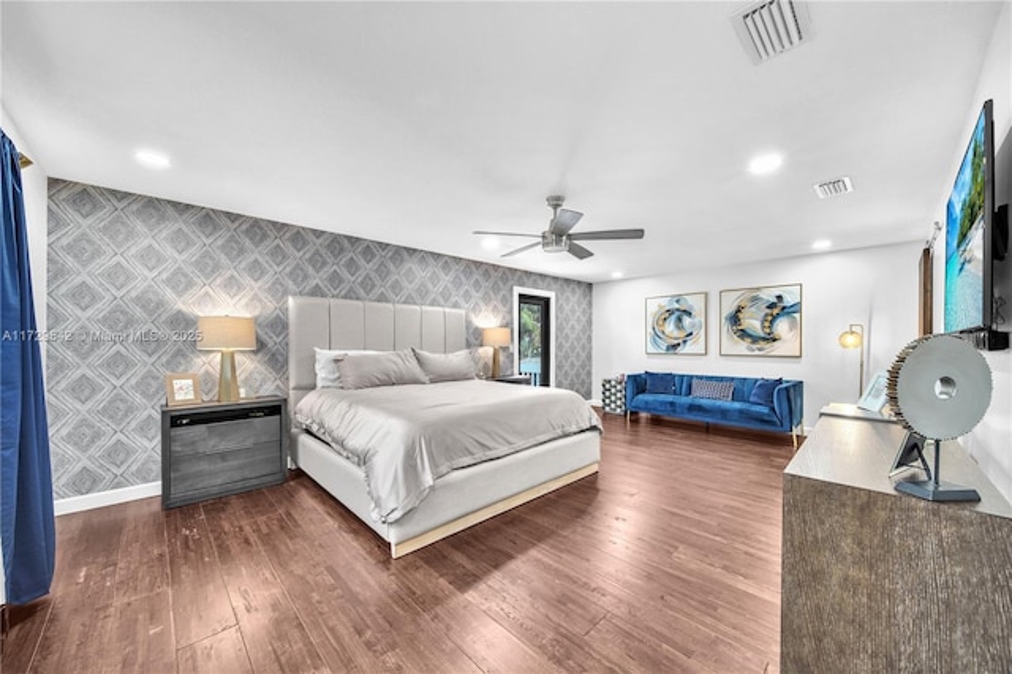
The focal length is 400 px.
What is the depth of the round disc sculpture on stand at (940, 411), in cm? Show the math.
Endpoints: (940, 334), (940, 502)
True span ≈ 40.4 cm
Span in the image = 502 - 334 = 168 px
Distance from the camera = focal length * true span / span in the image = 400 * 40.4 / 168 = 96.2 cm
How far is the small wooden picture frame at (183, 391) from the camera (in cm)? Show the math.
Endpoints: (166, 389), (200, 389)
True span ≈ 27.4 cm
Span in the image = 200 - 166 = 34 px
Distance from the camera = focal length * true span / span in the image = 400 * 27.4 / 34 = 322.4 cm
